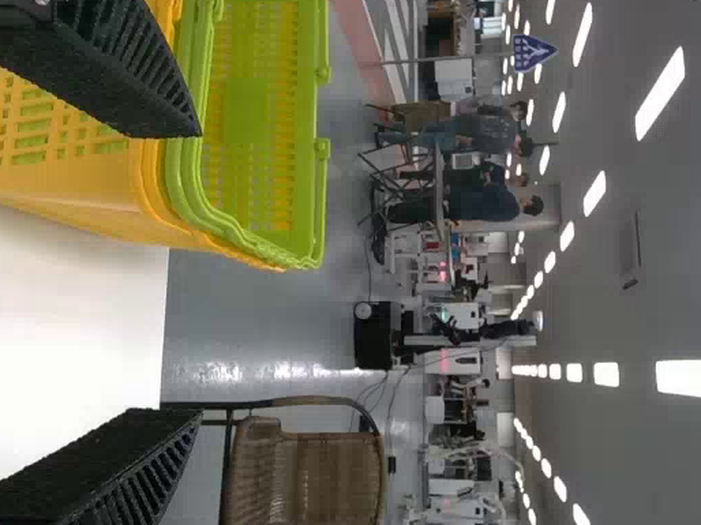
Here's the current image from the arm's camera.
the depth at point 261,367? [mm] 2697mm
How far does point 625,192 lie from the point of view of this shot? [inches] 213.8in
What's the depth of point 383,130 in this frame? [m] 5.776m
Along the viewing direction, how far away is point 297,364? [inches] 126.5in
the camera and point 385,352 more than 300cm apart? yes
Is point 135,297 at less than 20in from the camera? no
